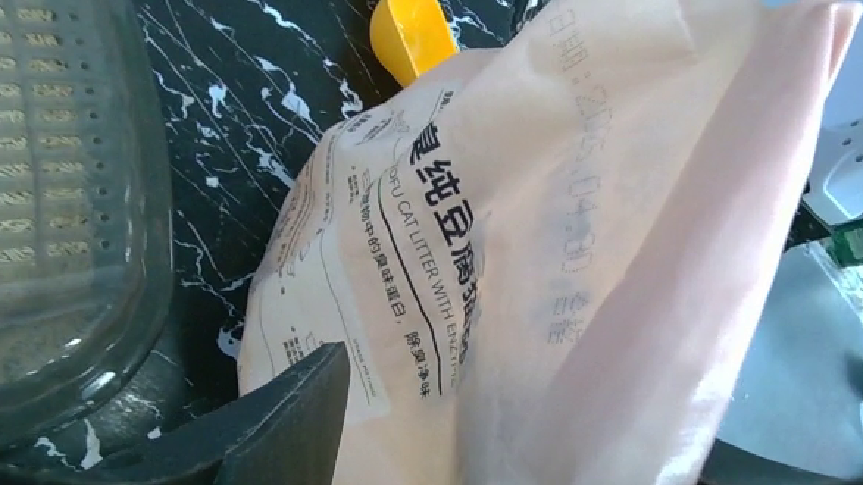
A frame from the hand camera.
the yellow scoop seen at (402, 33) left-right offset (centimetres; use signs: + is right): -3.2
gripper advance to level with the yellow scoop seen at (402, 33) (centimetres): 27.5
